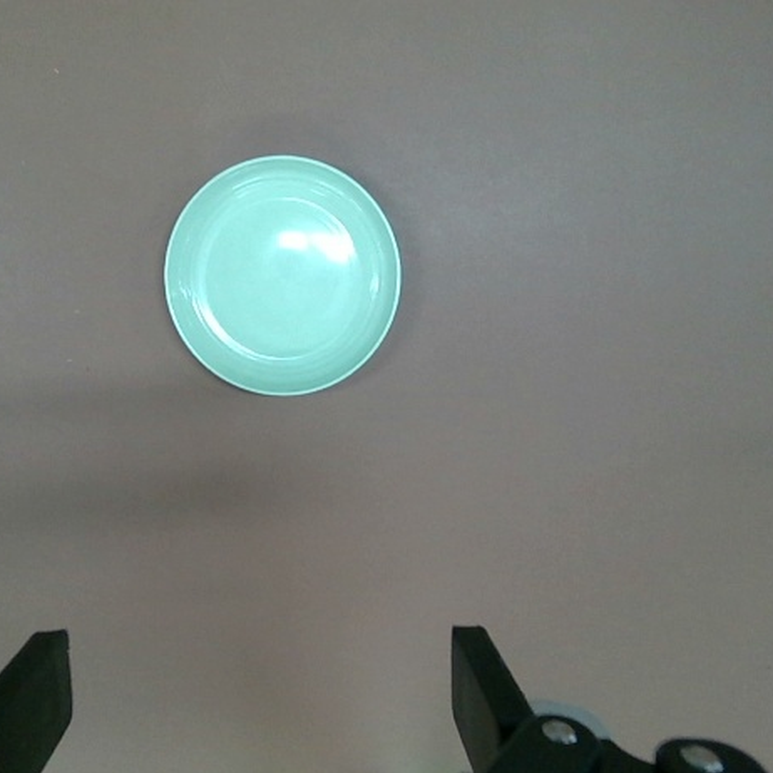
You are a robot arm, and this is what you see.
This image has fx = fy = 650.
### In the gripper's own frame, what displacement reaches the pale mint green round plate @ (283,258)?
left: 0.002 meters, then up: 0.138 meters, then forward: 0.413 meters

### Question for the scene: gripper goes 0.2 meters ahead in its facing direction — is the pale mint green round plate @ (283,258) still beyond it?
yes

